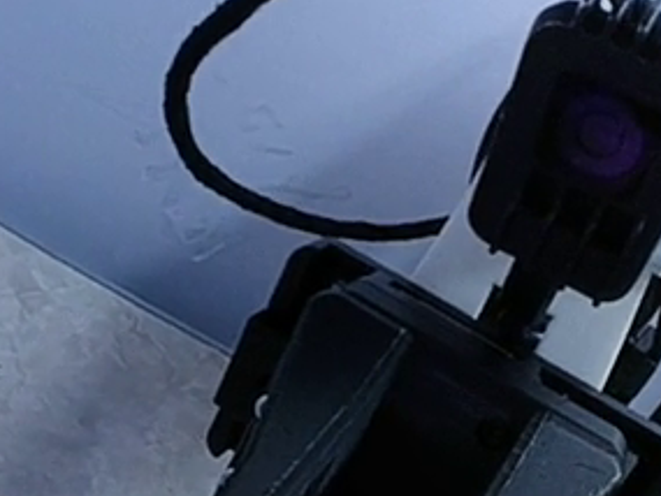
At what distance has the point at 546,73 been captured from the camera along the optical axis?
128 millimetres

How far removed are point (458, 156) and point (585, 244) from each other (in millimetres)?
563

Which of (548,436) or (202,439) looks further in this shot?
(202,439)

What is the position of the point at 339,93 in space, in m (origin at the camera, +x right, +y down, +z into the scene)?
(0.009, -0.129, 0.681)

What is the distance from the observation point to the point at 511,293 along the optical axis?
0.168 metres

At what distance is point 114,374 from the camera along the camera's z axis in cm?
56.6

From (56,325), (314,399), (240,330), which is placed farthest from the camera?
(240,330)

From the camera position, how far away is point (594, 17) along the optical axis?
0.396 feet

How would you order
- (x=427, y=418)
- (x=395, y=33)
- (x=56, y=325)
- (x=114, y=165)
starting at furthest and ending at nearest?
1. (x=114, y=165)
2. (x=395, y=33)
3. (x=56, y=325)
4. (x=427, y=418)

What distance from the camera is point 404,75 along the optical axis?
0.673 meters

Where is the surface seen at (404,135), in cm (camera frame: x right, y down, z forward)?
(6.3, -9.4, 69.0)

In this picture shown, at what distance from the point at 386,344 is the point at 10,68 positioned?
63.4cm

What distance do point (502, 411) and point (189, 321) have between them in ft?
2.041

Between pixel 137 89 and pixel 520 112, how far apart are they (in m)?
0.599

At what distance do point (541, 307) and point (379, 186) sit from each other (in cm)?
54.5

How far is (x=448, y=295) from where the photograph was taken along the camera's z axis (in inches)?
7.41

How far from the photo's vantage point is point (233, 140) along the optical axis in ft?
2.294

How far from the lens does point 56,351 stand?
55.1cm

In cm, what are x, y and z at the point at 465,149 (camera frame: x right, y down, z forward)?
(11.5, -8.2, 69.2)

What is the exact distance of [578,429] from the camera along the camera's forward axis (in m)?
0.152

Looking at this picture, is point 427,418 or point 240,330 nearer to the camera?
point 427,418

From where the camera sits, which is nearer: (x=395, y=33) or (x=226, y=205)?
(x=395, y=33)

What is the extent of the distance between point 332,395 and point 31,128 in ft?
2.090
